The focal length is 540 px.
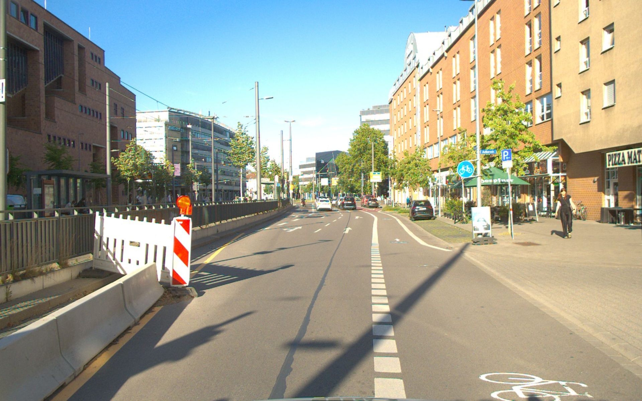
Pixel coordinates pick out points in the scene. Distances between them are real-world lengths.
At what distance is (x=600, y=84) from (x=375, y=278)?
23353 millimetres

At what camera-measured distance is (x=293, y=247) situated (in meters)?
18.2

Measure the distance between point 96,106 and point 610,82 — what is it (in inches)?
2498

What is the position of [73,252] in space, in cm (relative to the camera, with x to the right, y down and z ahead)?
(-446, 93, 952)

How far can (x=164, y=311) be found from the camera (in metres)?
7.50

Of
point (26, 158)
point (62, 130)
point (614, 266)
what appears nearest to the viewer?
point (614, 266)

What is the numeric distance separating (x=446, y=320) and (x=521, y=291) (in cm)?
302

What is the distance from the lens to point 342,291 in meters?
9.20

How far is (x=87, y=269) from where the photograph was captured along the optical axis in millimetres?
9845

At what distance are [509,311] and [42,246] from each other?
23.5ft

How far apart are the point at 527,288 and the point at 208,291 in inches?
222

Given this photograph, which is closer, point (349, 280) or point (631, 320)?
point (631, 320)

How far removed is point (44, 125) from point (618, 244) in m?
57.6

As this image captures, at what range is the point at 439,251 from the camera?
17.2 meters

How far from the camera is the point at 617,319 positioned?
22.7 feet

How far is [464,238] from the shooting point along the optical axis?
74.7 ft

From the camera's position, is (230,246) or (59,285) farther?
(230,246)

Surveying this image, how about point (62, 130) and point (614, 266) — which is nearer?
point (614, 266)

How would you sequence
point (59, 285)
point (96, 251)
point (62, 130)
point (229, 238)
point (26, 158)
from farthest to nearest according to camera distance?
point (62, 130) > point (26, 158) > point (229, 238) > point (96, 251) > point (59, 285)

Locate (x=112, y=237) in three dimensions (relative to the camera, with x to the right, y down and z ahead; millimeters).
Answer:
(-3797, 679, 9571)

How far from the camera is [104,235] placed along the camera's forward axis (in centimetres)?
965

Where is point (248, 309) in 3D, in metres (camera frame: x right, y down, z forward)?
(-1.10, 1.52, 7.64)

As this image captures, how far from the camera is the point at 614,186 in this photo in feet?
105
